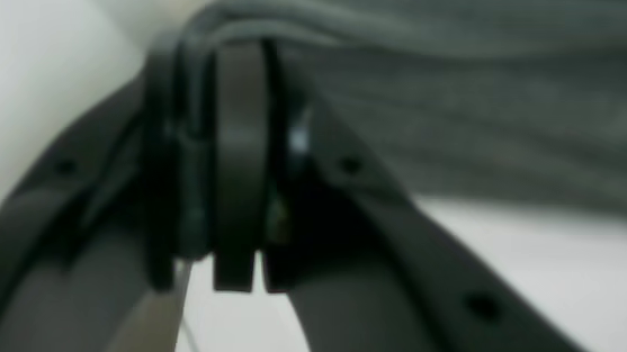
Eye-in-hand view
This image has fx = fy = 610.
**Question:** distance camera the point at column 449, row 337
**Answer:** 64 millimetres, roughly.

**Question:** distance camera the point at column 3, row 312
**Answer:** 60 millimetres, roughly.

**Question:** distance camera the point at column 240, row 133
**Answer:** 95 millimetres, roughly.

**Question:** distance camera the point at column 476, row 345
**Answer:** 63 millimetres, roughly.

